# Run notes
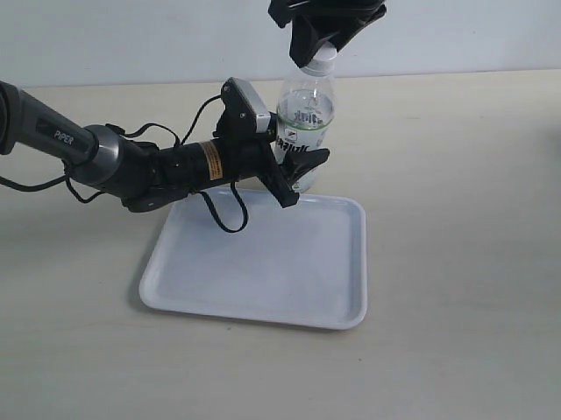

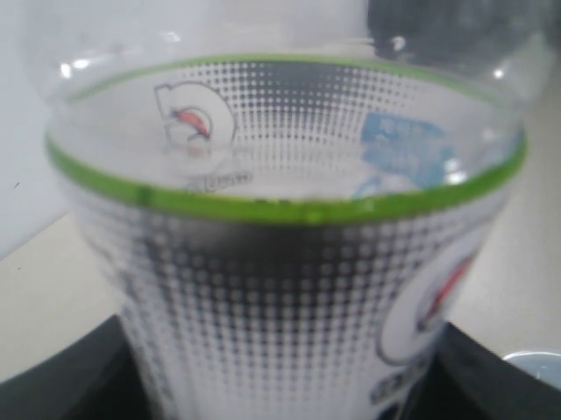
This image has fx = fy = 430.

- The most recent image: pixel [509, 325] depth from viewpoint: 0.195 metres
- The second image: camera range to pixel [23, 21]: 0.330 metres
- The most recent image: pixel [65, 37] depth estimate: 0.364 metres
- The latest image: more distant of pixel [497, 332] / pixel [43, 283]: pixel [43, 283]
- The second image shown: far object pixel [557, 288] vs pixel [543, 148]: pixel [543, 148]
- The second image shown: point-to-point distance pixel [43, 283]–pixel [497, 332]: 0.268 metres
